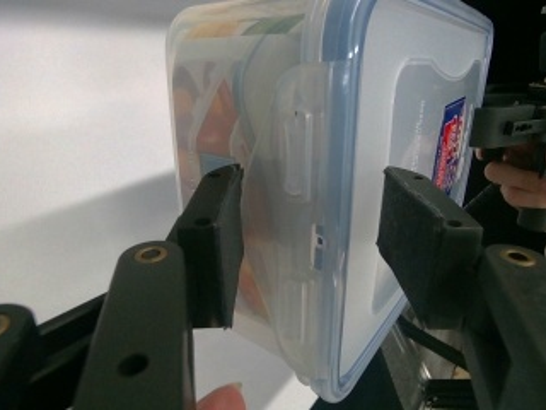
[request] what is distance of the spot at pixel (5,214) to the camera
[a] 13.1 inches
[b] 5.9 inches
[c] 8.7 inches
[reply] [b] 5.9 inches
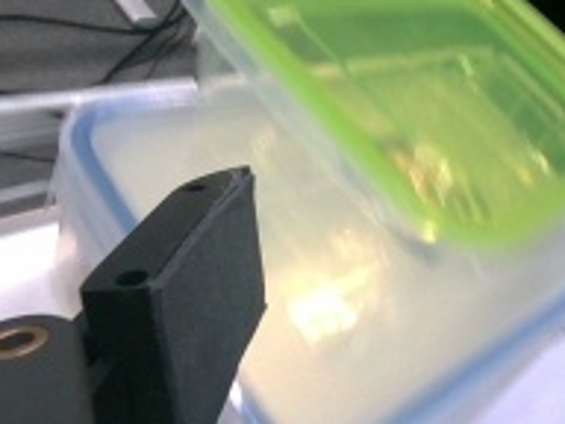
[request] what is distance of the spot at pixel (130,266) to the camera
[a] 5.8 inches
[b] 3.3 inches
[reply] [b] 3.3 inches
